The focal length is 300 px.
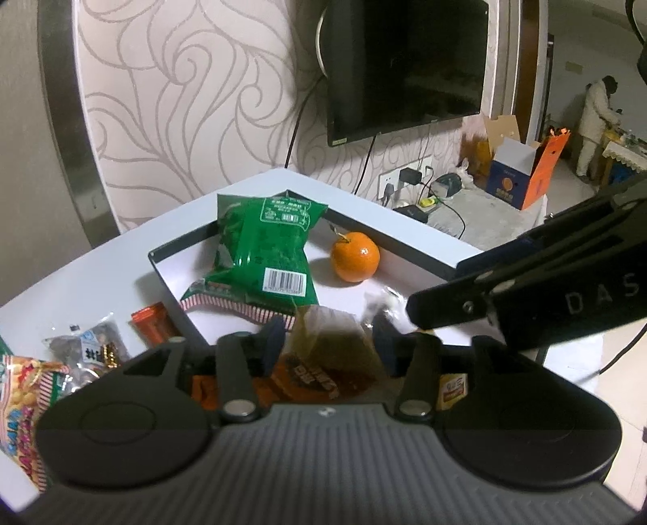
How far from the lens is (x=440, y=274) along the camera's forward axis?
23.1 centimetres

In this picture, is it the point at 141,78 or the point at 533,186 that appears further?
the point at 533,186

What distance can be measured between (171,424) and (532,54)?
10.665 ft

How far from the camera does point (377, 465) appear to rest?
1.64 inches

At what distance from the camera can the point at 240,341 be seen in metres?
0.099

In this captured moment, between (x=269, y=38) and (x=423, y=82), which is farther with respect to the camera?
(x=423, y=82)

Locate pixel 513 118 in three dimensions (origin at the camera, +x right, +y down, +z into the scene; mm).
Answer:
(978, -688, 1256)

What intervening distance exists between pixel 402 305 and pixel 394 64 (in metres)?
0.631

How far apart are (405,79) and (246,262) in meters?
0.698

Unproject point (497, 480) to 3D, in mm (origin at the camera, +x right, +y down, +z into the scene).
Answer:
(29, 39, 33)

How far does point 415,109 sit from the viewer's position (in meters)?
0.762

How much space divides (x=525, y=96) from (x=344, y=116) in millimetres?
2658

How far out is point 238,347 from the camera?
0.094m

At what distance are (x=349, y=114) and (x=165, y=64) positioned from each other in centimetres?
39.1

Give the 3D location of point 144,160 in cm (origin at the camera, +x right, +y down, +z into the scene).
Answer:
(-31.1, -15.2, 42.9)

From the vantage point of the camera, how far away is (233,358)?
86 mm

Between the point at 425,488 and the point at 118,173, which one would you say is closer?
the point at 425,488

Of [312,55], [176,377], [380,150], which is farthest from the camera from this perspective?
[380,150]

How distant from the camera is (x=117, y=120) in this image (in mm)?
362

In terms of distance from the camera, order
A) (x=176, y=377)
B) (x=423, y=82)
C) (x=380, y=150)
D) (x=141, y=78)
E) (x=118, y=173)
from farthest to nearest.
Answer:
(x=380, y=150)
(x=423, y=82)
(x=118, y=173)
(x=141, y=78)
(x=176, y=377)

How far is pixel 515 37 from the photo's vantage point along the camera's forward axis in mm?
1172

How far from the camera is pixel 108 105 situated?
33.7 cm

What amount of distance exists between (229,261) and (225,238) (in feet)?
0.089
